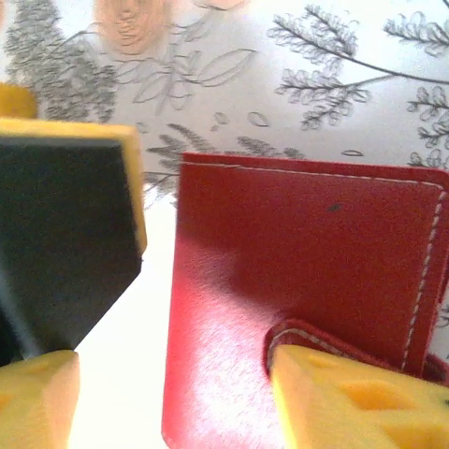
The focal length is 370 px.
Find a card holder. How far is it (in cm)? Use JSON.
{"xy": [309, 253], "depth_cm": 8.7}
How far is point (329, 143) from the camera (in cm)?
10.1
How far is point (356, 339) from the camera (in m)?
0.084
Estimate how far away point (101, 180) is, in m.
0.079
